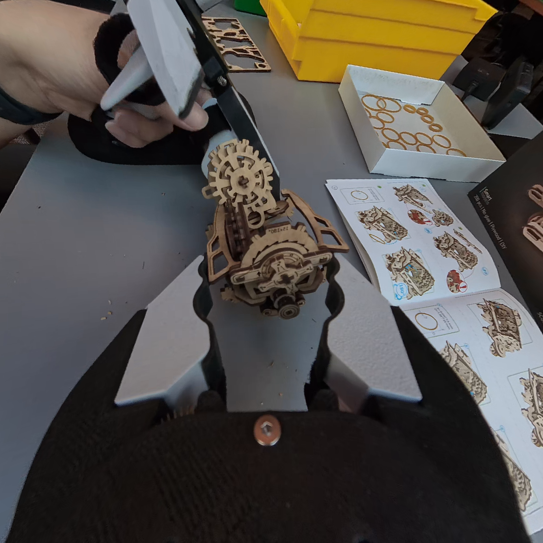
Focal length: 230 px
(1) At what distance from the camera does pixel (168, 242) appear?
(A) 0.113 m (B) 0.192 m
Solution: B
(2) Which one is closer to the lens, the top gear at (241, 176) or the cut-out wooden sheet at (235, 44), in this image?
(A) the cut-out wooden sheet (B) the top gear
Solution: B
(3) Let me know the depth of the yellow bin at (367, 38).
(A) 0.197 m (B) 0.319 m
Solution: B
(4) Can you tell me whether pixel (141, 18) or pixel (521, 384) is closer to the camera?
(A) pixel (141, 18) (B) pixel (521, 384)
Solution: A
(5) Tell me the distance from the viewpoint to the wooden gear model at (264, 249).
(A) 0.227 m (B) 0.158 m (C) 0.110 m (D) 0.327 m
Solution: C
